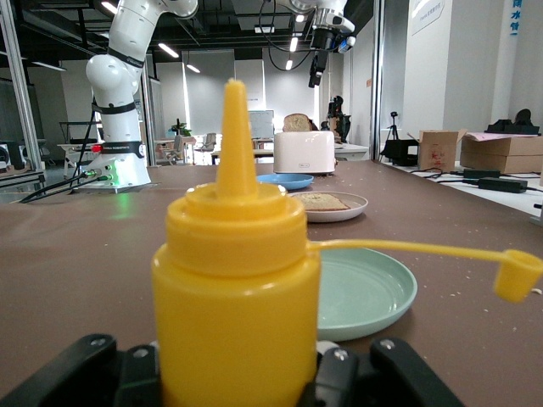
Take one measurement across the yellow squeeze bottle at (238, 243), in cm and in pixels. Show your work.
Physical span ≈ 3.8 cm
Endpoints: (165, 243), (309, 243)
Span in pixels = 309 − 165 = 144 px
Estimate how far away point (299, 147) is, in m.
1.196
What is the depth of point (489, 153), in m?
1.269
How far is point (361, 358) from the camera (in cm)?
10.9
